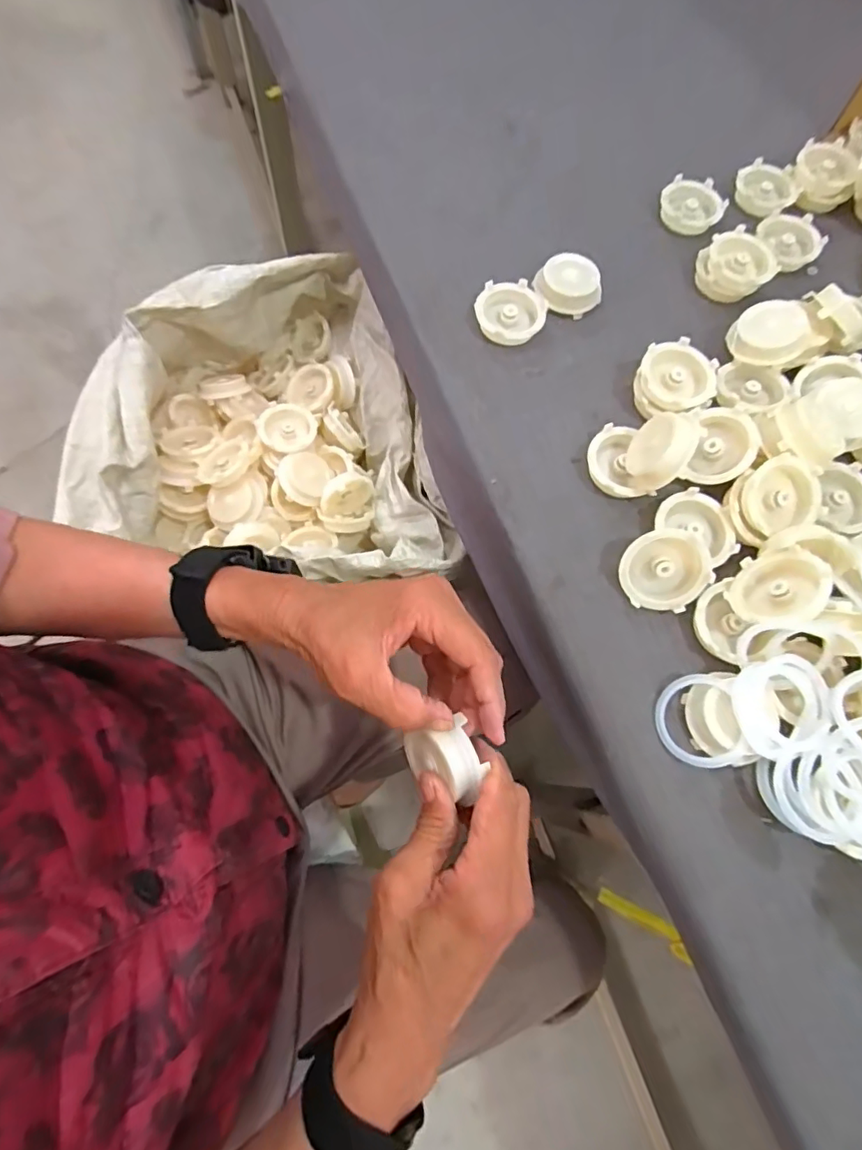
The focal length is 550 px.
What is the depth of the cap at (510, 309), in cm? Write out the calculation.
Edges: (473, 311), (548, 311)
True size ≈ 6.3 cm
Size in the image = 548 − 473 = 75 px
Distance = focal length × true size / size in the image = 550 × 6.3 / 75 = 46.2 cm
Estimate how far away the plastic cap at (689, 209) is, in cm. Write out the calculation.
Edges: (659, 204), (728, 204)
True size ≈ 6.6 cm
Size in the image = 728 − 659 = 69 px
Distance = focal length × true size / size in the image = 550 × 6.6 / 69 = 52.6 cm
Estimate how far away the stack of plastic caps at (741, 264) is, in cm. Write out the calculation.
Edges: (699, 291), (763, 241)
True size ≈ 7.2 cm
Size in the image = √((763 − 699)² + (291 − 241)²) = 81 px
Distance = focal length × true size / size in the image = 550 × 7.2 / 81 = 48.9 cm
